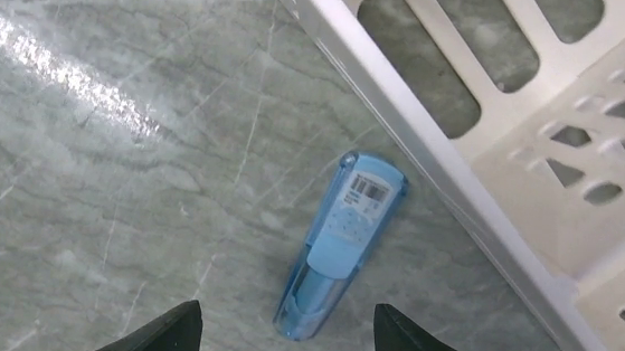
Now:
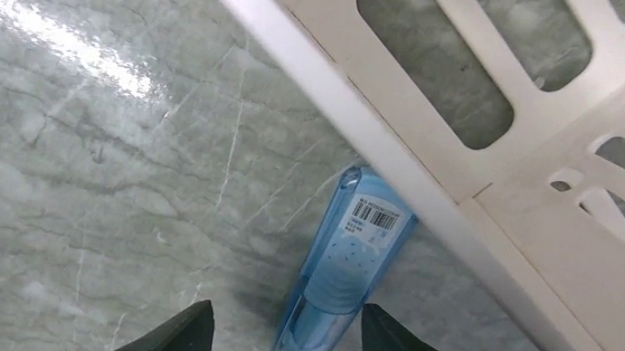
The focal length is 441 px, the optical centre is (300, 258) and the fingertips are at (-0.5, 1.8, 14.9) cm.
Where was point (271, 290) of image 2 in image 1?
[276, 262]
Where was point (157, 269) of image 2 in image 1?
[178, 240]
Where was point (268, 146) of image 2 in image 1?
[281, 133]
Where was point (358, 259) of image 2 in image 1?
[354, 228]
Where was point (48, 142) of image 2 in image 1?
[96, 123]
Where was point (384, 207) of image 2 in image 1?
[376, 182]
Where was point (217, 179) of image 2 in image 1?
[237, 159]
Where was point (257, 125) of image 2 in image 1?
[273, 114]
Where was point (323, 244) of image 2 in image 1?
[325, 214]
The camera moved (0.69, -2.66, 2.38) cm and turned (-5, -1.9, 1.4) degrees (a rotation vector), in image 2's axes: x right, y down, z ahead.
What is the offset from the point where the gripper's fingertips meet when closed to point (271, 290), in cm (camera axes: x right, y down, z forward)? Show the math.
Same point in image 1: (276, 262)
Lens distortion: small
With the camera's turn undone = (276, 262) rotated by (5, 1.9, -1.4) degrees = (290, 224)
Disparity in y = 224 - 290 = -66 px
Pixels from centre = 224 - 258 = -34 px
Depth = (focal length · move down - pixels from centre · move ahead) / disparity = (441 · (-2.66) - (-34) · 2.38) / (-66) = (-1173.06 - (-80.92)) / (-66) = -1092.14 / (-66) = 16.5 cm
Right of the camera = (x - centre x) · depth / focal length = (271 - 300) · 16.5 / 441 = -1.1 cm
Down from the camera = (y - centre y) · depth / focal length = (290 - 258) · 16.5 / 441 = 1.2 cm
Offset = (right, down, depth) - fingertips = (-1.1, 1.2, 16.5) - (-0.5, 1.8, 14.9) = (-0.6, -0.6, 1.6) cm
Between the fingers? maybe
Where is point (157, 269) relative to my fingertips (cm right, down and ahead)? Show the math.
Same point in image 1: (178, 240)
Lens distortion: small
With the camera's turn undone = (178, 240) rotated by (5, 1.9, -1.4) degrees = (192, 204)
Disparity in y = 204 - 269 = -65 px
Pixels from centre = 204 - 258 = -54 px
Depth = (focal length · move down - pixels from centre · move ahead) / disparity = (441 · (-2.66) - (-54) · 2.38) / (-65) = (-1173.06 - (-128.52)) / (-65) = -1044.54 / (-65) = 16.1 cm
Right of the camera = (x - centre x) · depth / focal length = (157 - 300) · 16.1 / 441 = -5.2 cm
Down from the camera = (y - centre y) · depth / focal length = (269 - 258) · 16.1 / 441 = 0.4 cm
Offset = (right, down, depth) - fingertips = (-5.2, 0.4, 16.1) - (-0.5, 1.8, 14.9) = (-4.7, -1.4, 1.2) cm
Between the fingers? no
